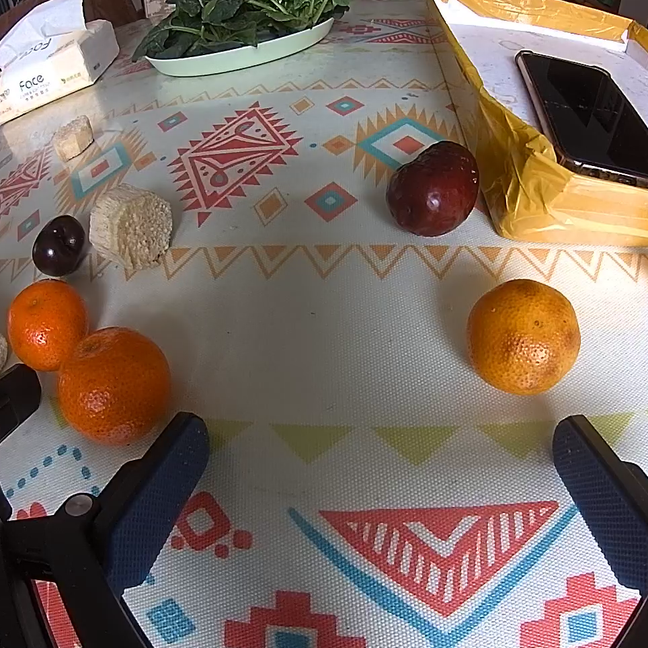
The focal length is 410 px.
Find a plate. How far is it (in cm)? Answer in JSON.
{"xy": [232, 60], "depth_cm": 25.6}
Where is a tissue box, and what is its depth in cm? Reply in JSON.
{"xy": [93, 48], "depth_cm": 27.8}
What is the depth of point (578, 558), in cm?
9.1
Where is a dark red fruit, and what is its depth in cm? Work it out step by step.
Pixel: (433, 190)
Opposite edges: (414, 159), (459, 225)
Size in the image = sqrt((459 - 414)**2 + (225 - 159)**2) = 80 px
True size ~ 3.0 cm
Depth = focal length * true size / size in the image = 410 * 3.0 / 80 = 15.4 cm
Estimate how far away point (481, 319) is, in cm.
11.0
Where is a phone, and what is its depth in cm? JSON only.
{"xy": [597, 136], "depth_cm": 19.2}
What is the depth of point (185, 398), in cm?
12.0
